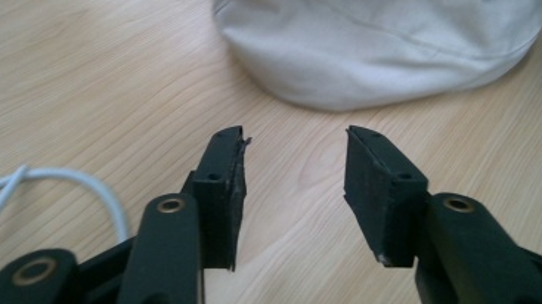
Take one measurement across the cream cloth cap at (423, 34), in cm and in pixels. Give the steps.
Real size ≈ 22.4 cm
Edges: (222, 34), (538, 34)
Size in the image = 538 - 222 = 316 px
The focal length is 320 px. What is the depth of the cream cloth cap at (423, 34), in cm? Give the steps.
Depth = focal length × real size / size in the image = 320 × 22.4 / 316 = 22.7 cm
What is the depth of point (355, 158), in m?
0.10
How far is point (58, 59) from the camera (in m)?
0.27
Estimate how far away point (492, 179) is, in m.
0.19
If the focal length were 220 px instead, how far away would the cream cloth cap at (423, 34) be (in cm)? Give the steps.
Depth = focal length × real size / size in the image = 220 × 22.4 / 316 = 15.6 cm
